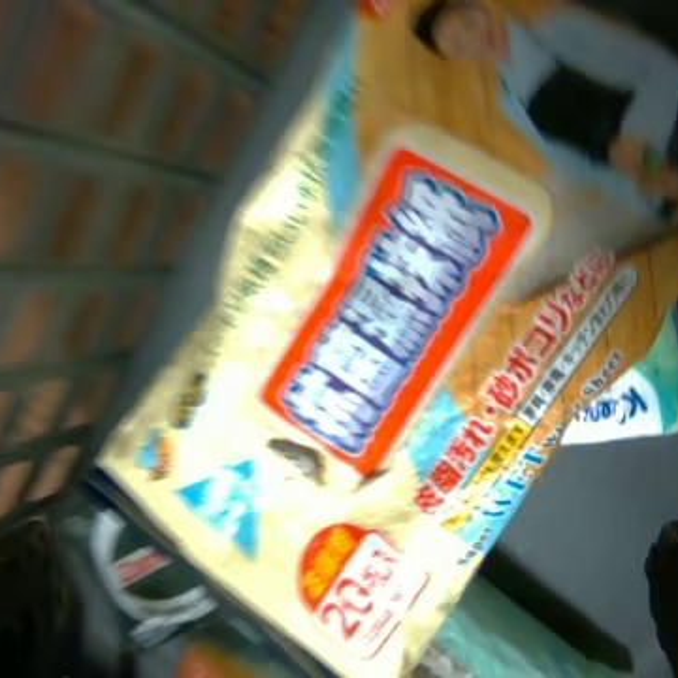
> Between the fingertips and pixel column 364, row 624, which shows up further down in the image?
Pixel column 364, row 624.
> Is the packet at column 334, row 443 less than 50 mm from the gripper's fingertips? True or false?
False.
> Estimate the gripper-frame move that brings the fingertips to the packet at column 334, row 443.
Left: 3 mm, down: 31 mm, forward: 73 mm.
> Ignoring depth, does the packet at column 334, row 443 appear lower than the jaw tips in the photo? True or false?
False.
